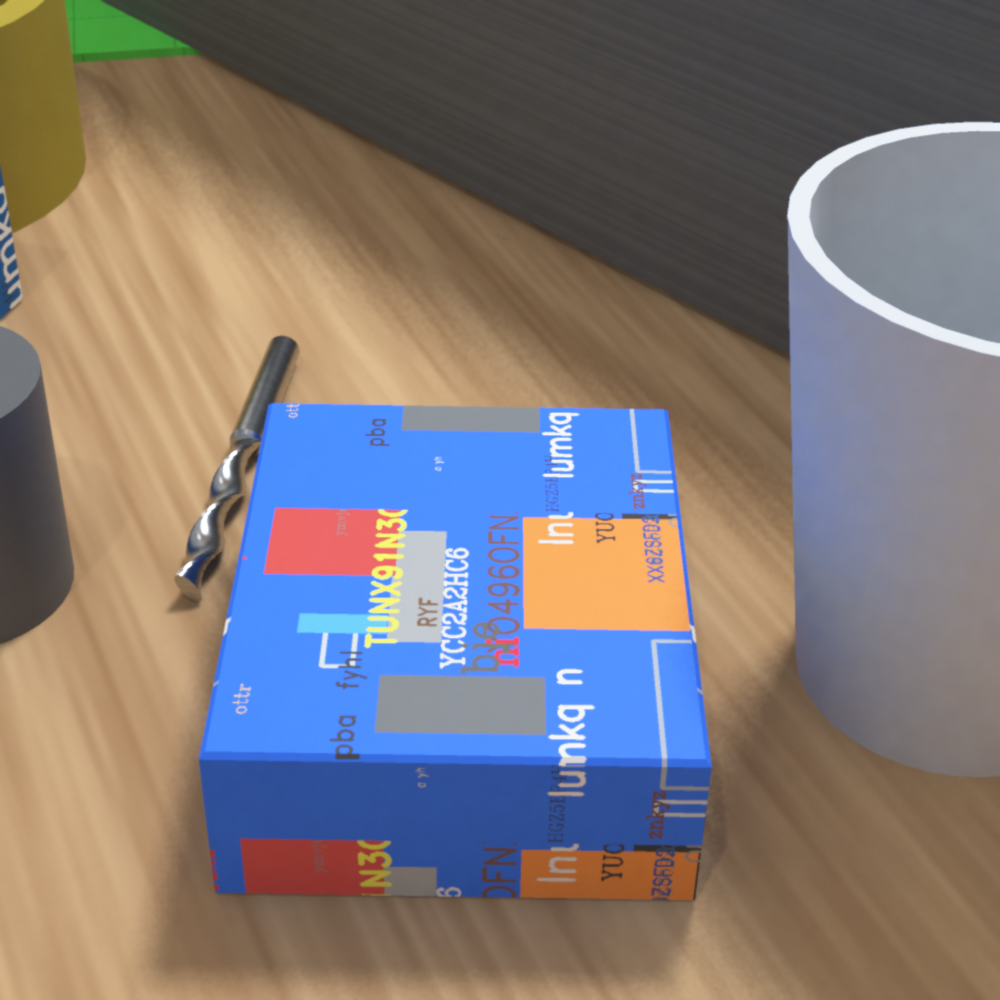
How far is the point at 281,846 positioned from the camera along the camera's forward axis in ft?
0.823

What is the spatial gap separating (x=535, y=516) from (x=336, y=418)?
0.043m

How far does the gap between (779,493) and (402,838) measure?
0.120m

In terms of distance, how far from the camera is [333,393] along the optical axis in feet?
1.188

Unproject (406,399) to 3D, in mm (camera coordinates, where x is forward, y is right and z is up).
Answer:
(361, -19, 20)

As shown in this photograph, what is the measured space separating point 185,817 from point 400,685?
0.044 metres

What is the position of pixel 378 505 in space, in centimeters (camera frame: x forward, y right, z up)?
(28.5, -1.9, -0.1)

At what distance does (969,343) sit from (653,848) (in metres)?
0.082

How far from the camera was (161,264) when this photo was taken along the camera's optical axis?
0.403 meters

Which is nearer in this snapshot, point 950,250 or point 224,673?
point 224,673

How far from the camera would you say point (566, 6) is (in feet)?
1.242

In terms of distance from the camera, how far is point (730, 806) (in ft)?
0.895

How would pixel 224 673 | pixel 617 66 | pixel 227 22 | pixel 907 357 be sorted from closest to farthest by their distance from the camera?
pixel 907 357, pixel 224 673, pixel 617 66, pixel 227 22

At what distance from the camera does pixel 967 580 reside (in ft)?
0.819

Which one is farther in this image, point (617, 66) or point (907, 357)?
point (617, 66)

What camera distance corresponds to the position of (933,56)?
316mm

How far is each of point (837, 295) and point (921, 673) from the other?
63mm

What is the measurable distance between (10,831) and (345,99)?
0.241m

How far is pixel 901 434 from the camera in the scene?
239 mm

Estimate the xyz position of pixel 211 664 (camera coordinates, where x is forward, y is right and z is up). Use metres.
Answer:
(0.297, -0.048, -0.027)

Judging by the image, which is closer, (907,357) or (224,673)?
(907,357)

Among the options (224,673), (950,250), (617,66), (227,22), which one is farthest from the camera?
(227,22)

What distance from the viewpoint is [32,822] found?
268mm
